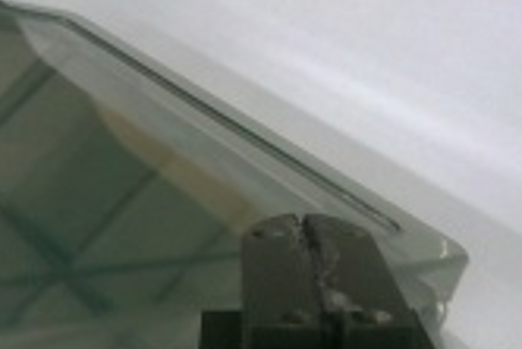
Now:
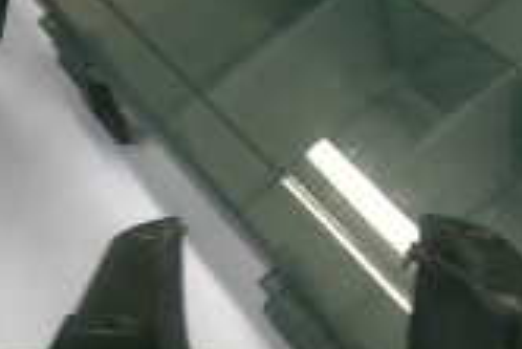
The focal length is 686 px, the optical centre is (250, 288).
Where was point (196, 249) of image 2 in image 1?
out of view
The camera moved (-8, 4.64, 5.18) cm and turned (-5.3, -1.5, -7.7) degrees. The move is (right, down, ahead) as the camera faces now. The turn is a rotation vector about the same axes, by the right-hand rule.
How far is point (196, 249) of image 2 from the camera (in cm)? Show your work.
Match in image 1: out of view, so can't triangulate
Depth ≈ 19.9 cm
